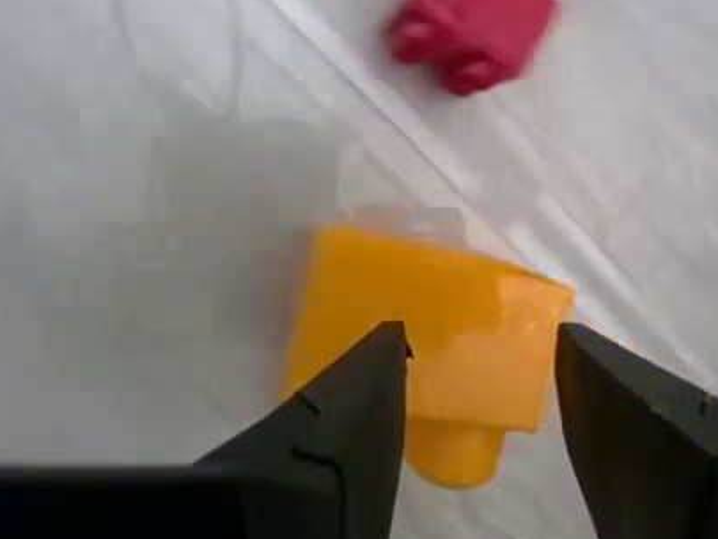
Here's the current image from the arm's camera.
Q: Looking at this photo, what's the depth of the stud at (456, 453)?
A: Maybe 13.7 cm.
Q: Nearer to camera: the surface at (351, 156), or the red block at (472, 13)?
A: The red block at (472, 13) is nearer.
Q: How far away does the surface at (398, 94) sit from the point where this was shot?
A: I'd estimate 15.8 cm.
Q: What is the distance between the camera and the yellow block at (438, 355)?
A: About 13.2 cm from the camera.
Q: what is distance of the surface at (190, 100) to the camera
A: I'd estimate 15.2 cm.
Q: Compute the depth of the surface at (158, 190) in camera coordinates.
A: 15.4 cm or so.
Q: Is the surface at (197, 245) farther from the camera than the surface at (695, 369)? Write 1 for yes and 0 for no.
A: 0
